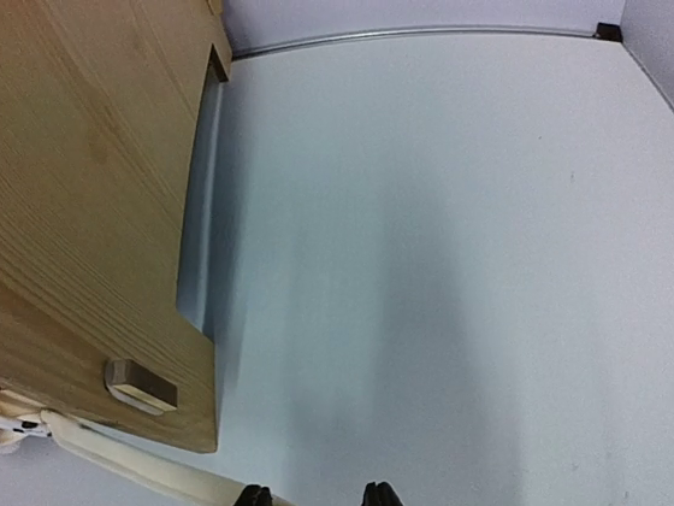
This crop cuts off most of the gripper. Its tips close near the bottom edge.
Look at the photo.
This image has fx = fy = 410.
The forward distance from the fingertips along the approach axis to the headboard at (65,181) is 6.4 cm.
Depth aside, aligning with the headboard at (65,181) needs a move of 8.6 cm to the left and 6.8 cm up.
